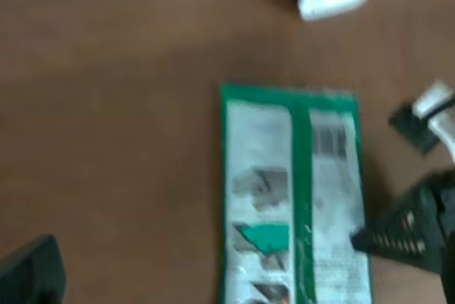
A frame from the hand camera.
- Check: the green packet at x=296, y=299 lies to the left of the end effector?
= nope
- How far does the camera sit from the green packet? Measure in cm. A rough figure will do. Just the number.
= 38
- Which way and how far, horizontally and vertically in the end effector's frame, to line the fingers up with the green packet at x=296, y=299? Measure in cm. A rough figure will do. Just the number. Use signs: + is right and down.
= (3, 25)
